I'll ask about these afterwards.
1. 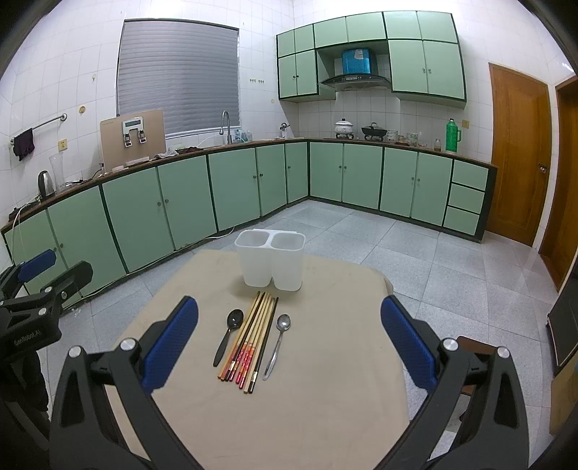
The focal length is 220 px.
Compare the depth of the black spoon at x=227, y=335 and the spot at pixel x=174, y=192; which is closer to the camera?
The black spoon at x=227, y=335.
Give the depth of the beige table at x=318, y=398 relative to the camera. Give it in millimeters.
274 millimetres.
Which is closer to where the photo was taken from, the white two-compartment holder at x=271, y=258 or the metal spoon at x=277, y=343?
The metal spoon.
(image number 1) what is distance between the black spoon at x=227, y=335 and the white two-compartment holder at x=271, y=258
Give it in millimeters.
185 millimetres.
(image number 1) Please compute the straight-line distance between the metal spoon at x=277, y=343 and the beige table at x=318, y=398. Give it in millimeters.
133 millimetres.
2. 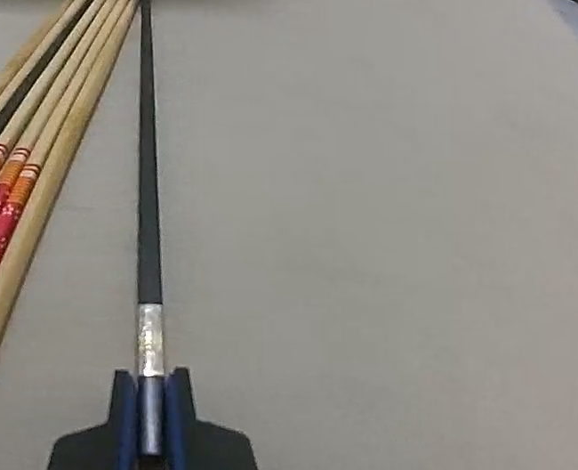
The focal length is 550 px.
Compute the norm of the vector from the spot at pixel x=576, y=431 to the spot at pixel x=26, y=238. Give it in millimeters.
169 millimetres.
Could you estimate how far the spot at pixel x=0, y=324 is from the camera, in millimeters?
128 millimetres.
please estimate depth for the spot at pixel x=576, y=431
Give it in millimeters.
129 millimetres.
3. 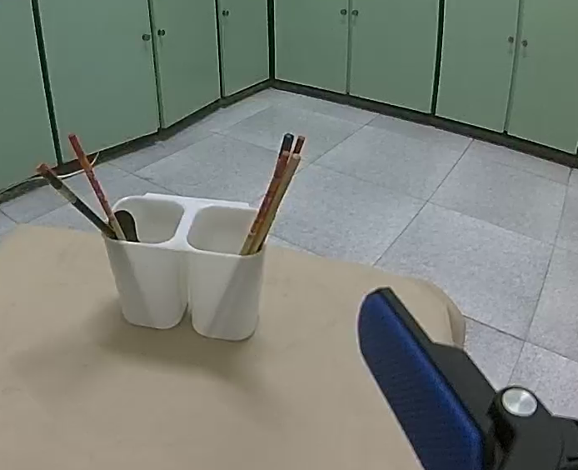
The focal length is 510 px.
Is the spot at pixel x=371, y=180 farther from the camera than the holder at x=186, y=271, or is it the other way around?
The spot at pixel x=371, y=180.
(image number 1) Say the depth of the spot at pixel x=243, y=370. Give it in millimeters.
322 millimetres.
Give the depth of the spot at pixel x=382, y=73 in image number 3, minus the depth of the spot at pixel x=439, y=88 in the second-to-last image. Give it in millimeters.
2124 millimetres.
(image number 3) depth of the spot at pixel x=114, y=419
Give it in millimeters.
417 millimetres.
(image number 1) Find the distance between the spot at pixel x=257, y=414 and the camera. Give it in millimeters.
250 millimetres.
